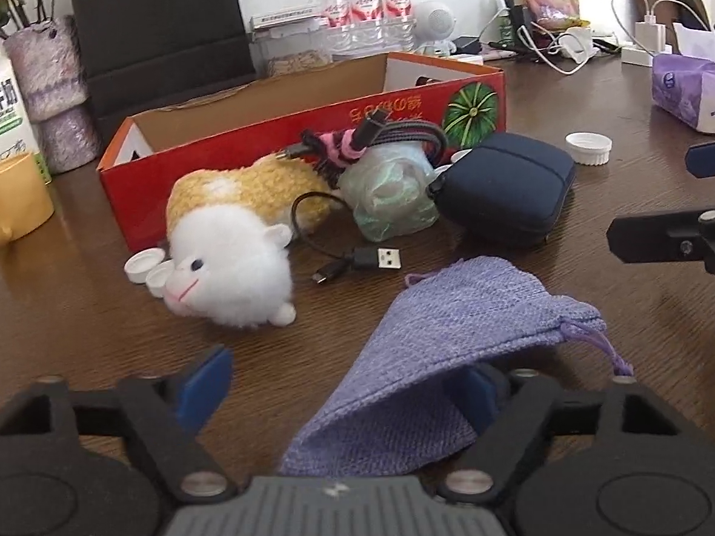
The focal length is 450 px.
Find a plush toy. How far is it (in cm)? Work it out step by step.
Location: (231, 277)
Edges: (175, 265), (288, 265)
Span in pixels = 288 − 175 = 113 px
Real span ≈ 5.4 cm
Depth = focal length × real span ÷ span in pixels = 450 × 5.4 ÷ 113 = 21.5 cm
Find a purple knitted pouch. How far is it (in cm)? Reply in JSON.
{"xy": [389, 419], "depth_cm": 13.8}
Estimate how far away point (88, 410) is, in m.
0.082
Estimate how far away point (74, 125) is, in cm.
60.2
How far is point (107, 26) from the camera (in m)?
0.554
